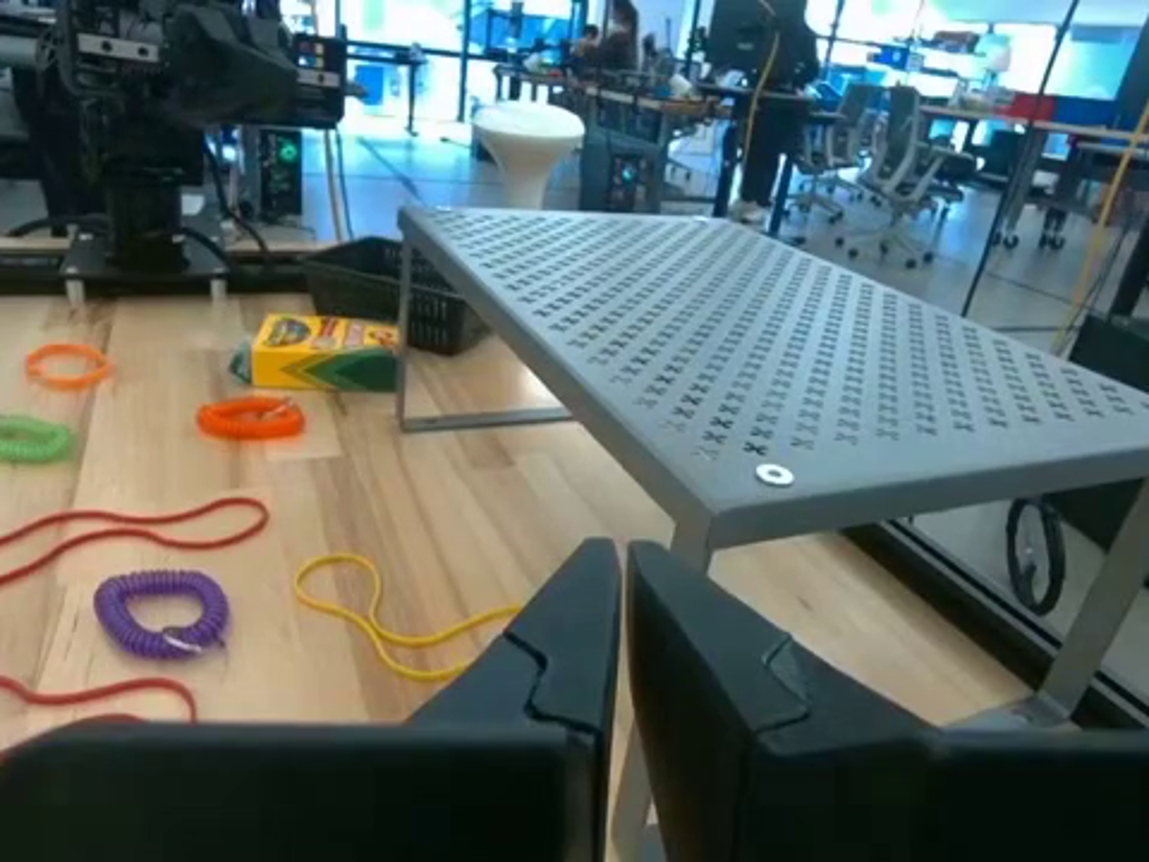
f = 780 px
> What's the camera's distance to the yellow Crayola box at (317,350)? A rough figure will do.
approx. 52 cm
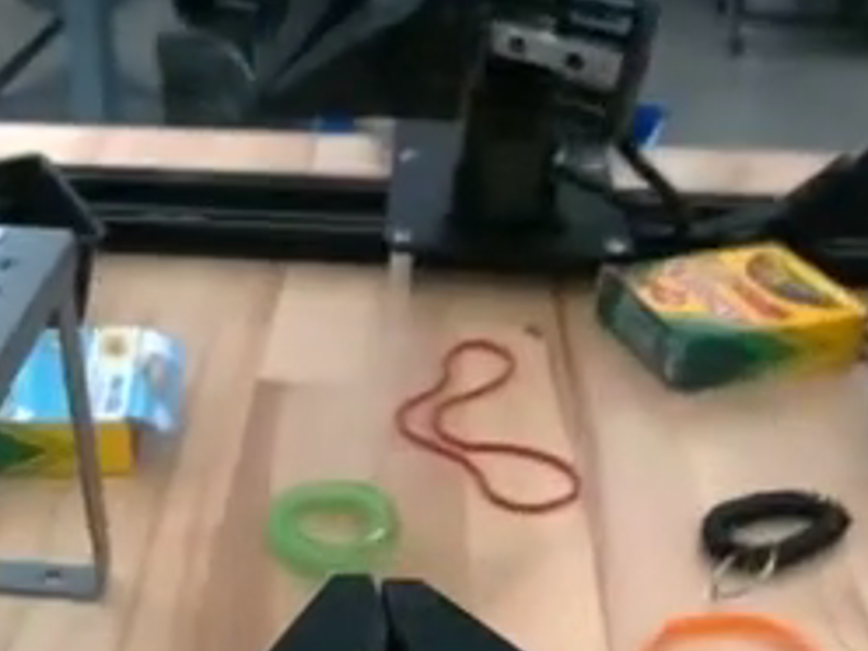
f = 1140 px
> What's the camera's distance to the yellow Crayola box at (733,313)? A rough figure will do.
approx. 51 cm
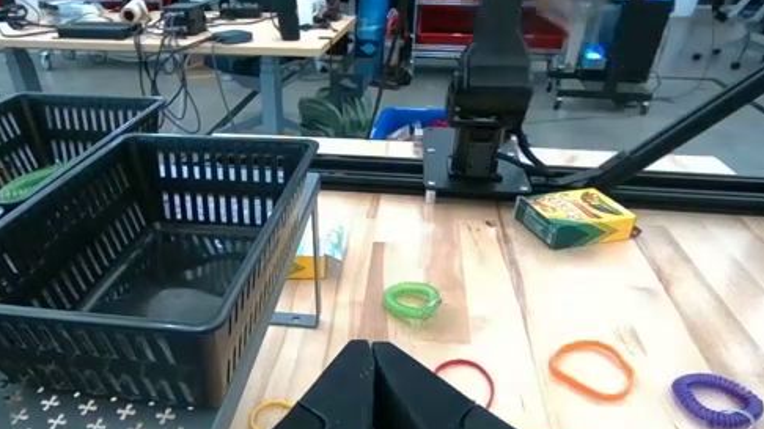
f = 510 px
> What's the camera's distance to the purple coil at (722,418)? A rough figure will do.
approx. 34 cm
